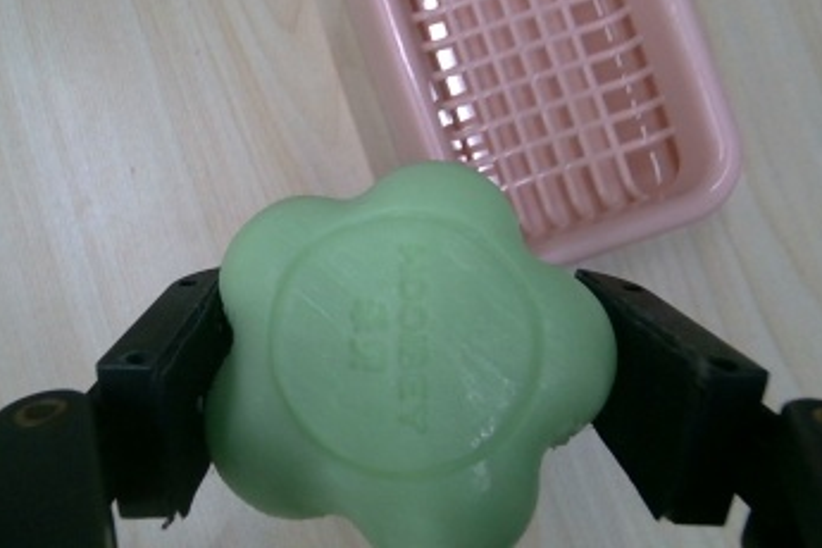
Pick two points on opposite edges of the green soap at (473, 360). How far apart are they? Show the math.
Actual span ≈ 5.6 cm
Endpoints: (236, 337), (612, 375)
Span in the image = √((612 − 236)² + (375 − 337)²) = 378 px
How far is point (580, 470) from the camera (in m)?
0.17
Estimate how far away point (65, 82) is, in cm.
17.5
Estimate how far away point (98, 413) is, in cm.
6.6
